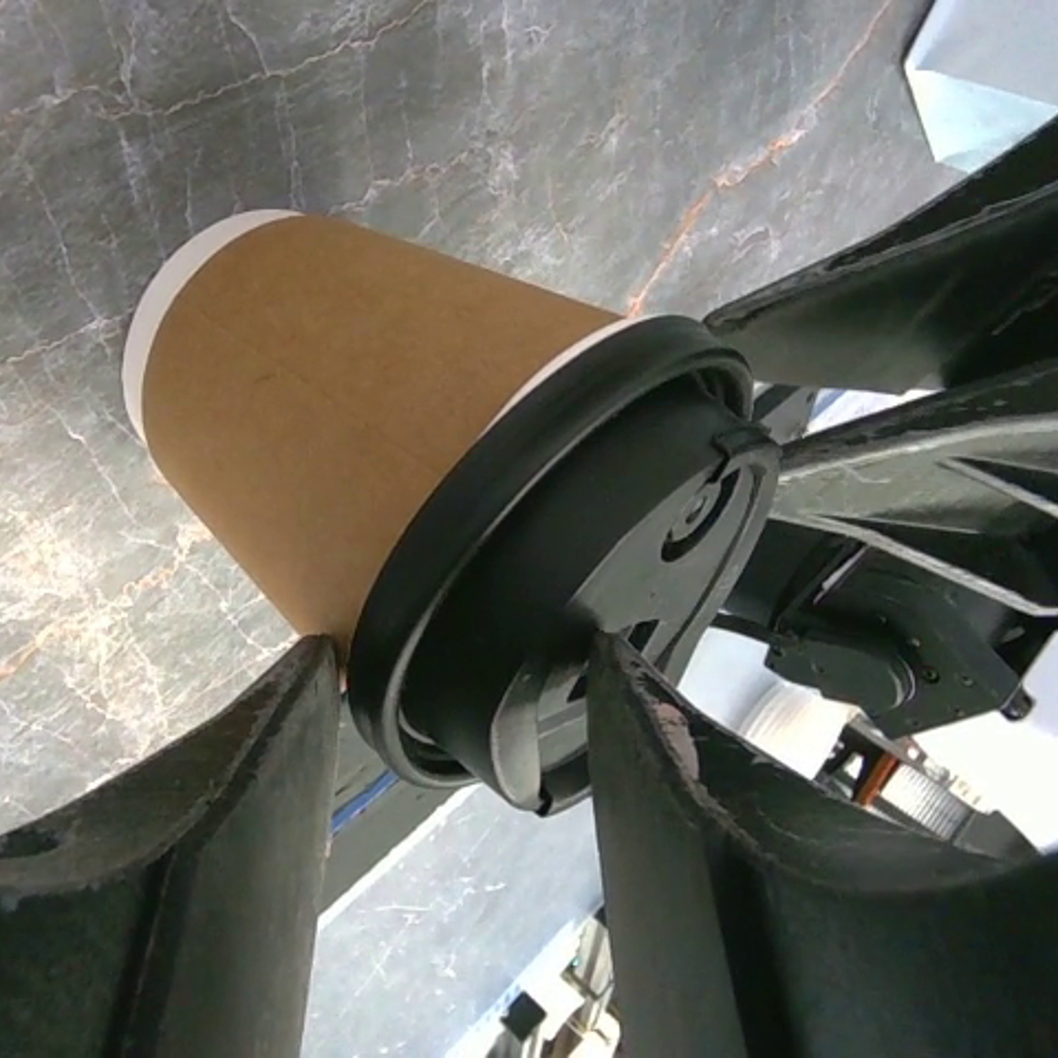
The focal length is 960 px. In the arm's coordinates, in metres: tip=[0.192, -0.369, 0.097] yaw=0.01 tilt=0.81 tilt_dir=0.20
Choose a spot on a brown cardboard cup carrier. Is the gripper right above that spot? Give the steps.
Brown cardboard cup carrier: at (336, 351)
Going straight down, the gripper lands at: (459, 651)
Gap right in the image ≈ 0.007 m, after correcting for the viewing angle (in raw pixels, the point is left of the landing spot)
Gap up in the image ≈ 0.036 m
Image right, in the arm's axes = (cos(yaw), sin(yaw)) = (cos(0.01), sin(0.01)) = (1.000, 0.010)
Image up, in the arm's axes = (-sin(yaw), cos(yaw)) = (-0.010, 1.000)
Move = gap right × image right + gap up × image up = 0.007 × (1.000, 0.010) + 0.036 × (-0.010, 1.000) = (0.007, 0.036) m
Goal = tip + move = (0.192, -0.369) + (0.007, 0.036) = (0.199, -0.333) m
Distance to move = √(0.007² + 0.036²) = 0.037 m
Lined up (within 0.02 m)? 0.037 ≥ 0.02, so no
